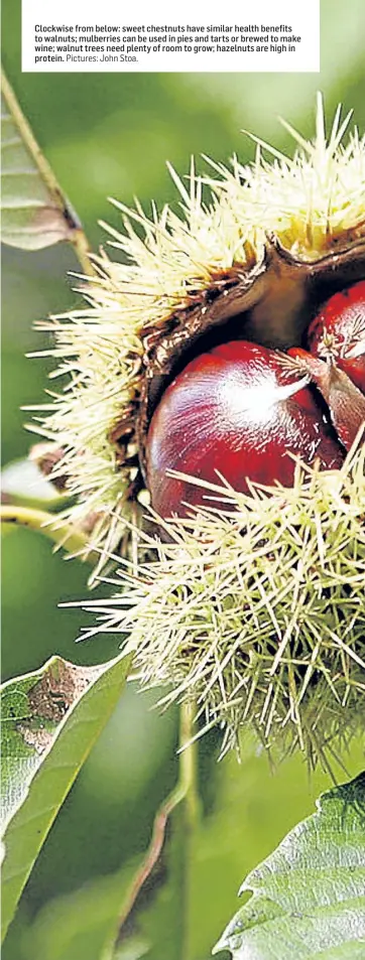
Find the depth of the glossy brown chestnut @ (235, 425). In m, please. Roughly is fine.
0.24 m
I want to know how far the brown stem @ (166, 812) is from the glossy brown chestnut @ (235, 425). In m, please. Roughly is fine.
0.08 m
